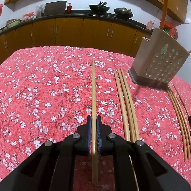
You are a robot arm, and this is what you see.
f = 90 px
Input: So how far is point x=77, y=132 from the beige perforated utensil holder at pixel x=161, y=64? In millimeters, please.
Output: ~210mm
Input: Quick one: depth of the wooden chopstick at pixel x=93, y=91? In millimeters, please.
Output: ~159mm
Input: Which of point x=82, y=20 and the beige perforated utensil holder at pixel x=161, y=64 is the camera farther from?
Output: point x=82, y=20
Input: How much more distant than point x=58, y=112 is point x=55, y=71? In millimeters, please.
Output: ~59mm
Input: Say the depth of point x=40, y=132. In millimeters, please.
Output: ~101mm
Input: How far does the camera sit from point x=77, y=132? In millimeters, please.
Output: ~84mm
Input: What's the length of the vector from point x=40, y=132 to the wooden chopstick at pixel x=93, y=91? In millimeters, please.
Output: ~111mm
Input: Let me know the depth of point x=26, y=137. In millimeters, please.
Output: ~90mm
